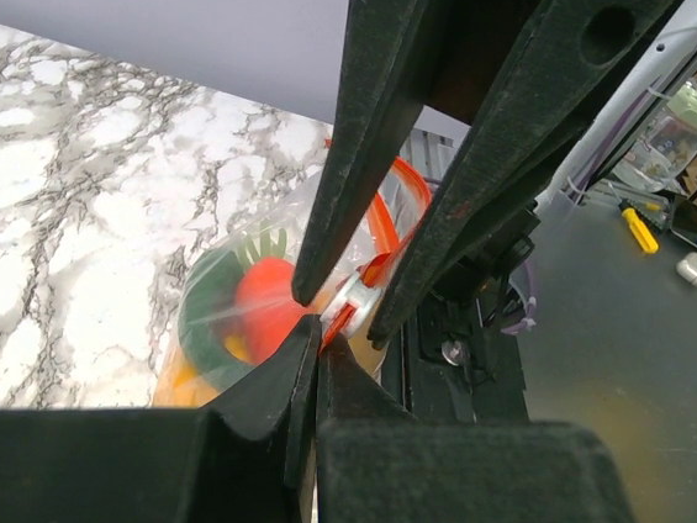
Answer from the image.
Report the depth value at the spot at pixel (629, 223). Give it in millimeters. 756 mm
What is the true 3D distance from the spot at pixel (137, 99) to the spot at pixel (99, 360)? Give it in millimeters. 371 mm
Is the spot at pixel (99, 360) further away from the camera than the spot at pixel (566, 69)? yes
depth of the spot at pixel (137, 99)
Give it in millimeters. 603 mm
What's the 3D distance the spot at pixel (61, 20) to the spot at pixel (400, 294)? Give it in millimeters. 737 mm
